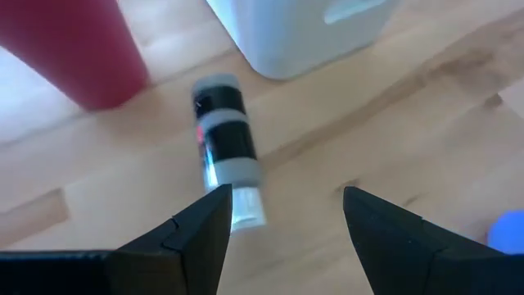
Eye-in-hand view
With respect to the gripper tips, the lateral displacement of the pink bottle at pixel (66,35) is 4.3 in left.
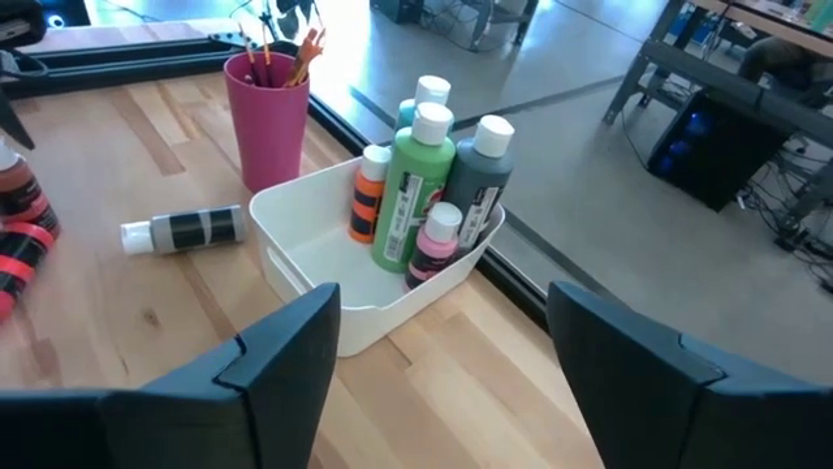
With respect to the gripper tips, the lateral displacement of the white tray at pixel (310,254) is 4.4 in left.
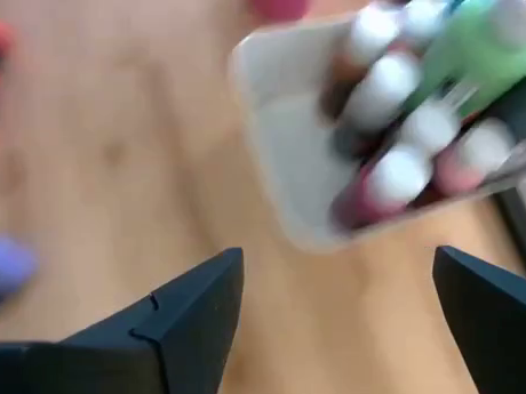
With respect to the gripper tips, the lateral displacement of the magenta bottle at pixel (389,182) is 1.2 in right.
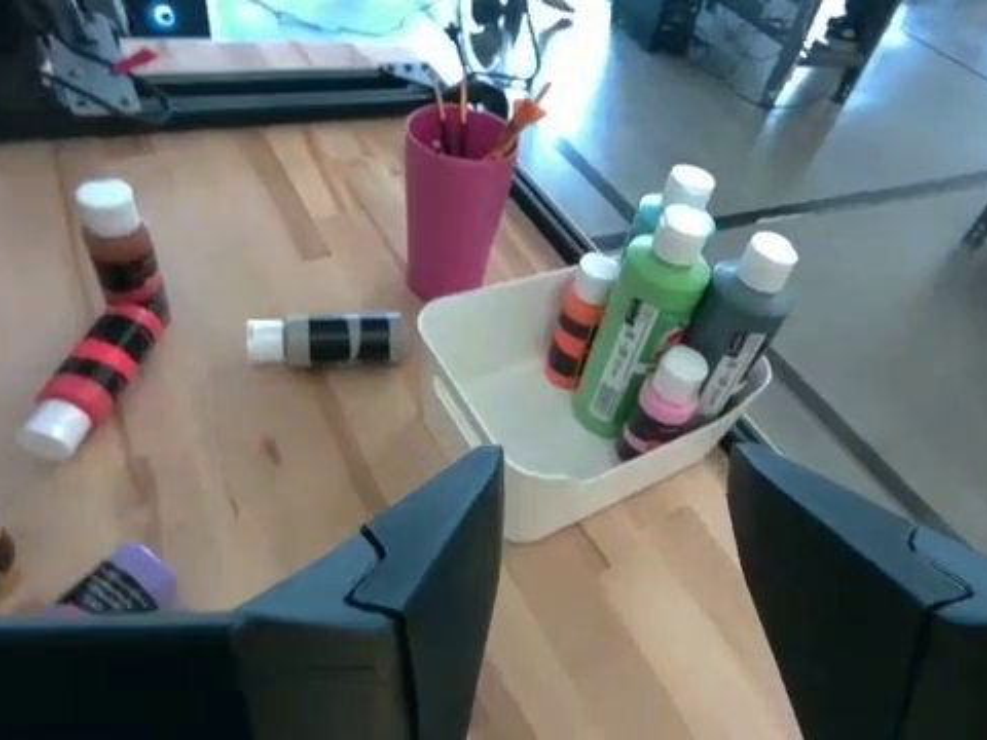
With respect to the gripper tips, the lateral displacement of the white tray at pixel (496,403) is 2.3 in left.
